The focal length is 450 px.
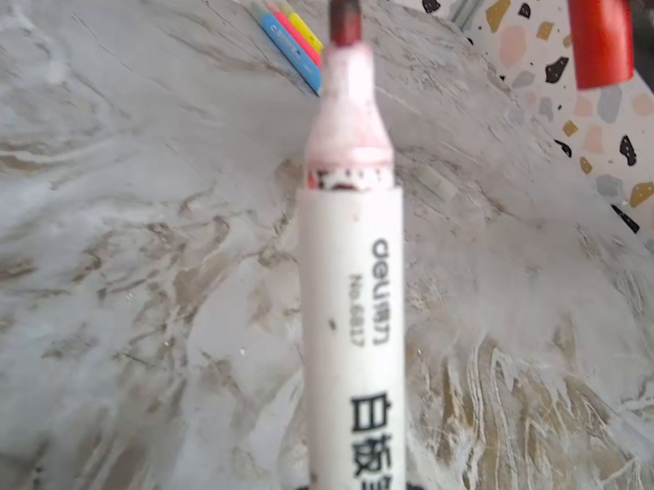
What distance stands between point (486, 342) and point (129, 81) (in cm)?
29.9

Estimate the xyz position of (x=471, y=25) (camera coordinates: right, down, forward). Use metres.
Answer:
(0.266, -0.372, 0.824)

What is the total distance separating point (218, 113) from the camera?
343 mm

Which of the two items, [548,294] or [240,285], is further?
[548,294]

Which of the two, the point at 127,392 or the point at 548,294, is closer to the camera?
the point at 127,392

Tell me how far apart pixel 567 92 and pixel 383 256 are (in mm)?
783

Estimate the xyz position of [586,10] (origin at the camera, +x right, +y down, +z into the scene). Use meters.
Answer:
(0.075, -0.063, 0.128)

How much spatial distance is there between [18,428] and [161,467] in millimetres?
53

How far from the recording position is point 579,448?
30.0 cm

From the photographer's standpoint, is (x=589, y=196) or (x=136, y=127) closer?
(x=136, y=127)

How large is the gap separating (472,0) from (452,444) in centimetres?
76.4

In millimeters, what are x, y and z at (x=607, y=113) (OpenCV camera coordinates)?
(428, -186, 666)

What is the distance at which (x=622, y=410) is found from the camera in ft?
1.137

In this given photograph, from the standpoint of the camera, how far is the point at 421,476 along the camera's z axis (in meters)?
0.236

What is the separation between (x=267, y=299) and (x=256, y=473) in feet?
0.290

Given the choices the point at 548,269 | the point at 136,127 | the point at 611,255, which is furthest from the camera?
the point at 611,255

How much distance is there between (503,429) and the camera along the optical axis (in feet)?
0.921

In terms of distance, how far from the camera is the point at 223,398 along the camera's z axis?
8.59 inches

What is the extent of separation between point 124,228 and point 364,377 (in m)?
0.220

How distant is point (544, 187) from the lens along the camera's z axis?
53.9cm

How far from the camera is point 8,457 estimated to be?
6.79 inches

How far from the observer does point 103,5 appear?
0.359 metres

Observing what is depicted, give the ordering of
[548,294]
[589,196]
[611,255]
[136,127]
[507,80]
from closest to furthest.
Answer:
[136,127]
[548,294]
[611,255]
[589,196]
[507,80]
